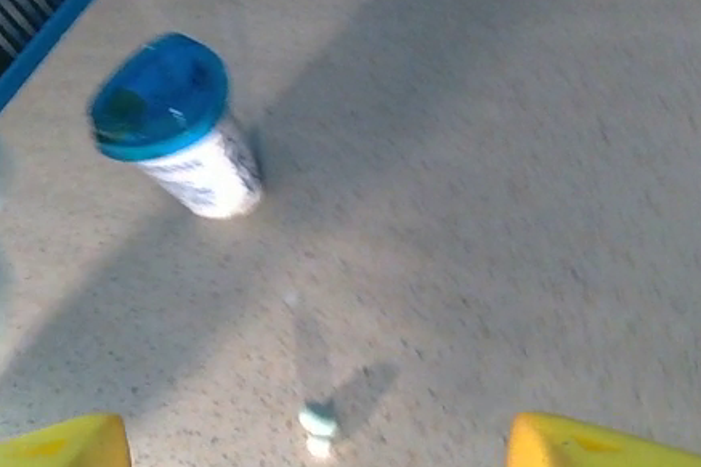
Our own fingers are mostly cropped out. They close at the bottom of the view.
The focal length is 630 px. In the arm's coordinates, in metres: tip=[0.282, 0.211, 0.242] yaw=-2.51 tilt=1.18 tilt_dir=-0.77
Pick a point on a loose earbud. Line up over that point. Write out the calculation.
Loose earbud: pixel (320, 426)
Spot straight below the gripper: below the picture
Offset right in the picture ≈ -0.083 m
Offset up in the picture ≈ 0.090 m
Picture right, in the arm's axes = (cos(yaw), sin(yaw)) = (cos(-2.51), sin(-2.51)) = (-0.807, -0.590)
Picture up, in the arm's axes = (-sin(yaw), cos(yaw)) = (0.590, -0.807)
Move = offset right · picture right + offset up · picture up = -0.083 · (-0.807, -0.590) + 0.090 · (0.590, -0.807) = (0.120, -0.024) m
Goal = tip + move = (0.282, 0.211) + (0.120, -0.024) = (0.402, 0.187) m
Length of the move = √(0.120² + (-0.024)²) = 0.122 m
Lined up before moving (within 0.02 m)? 0.122 ≥ 0.02, so no
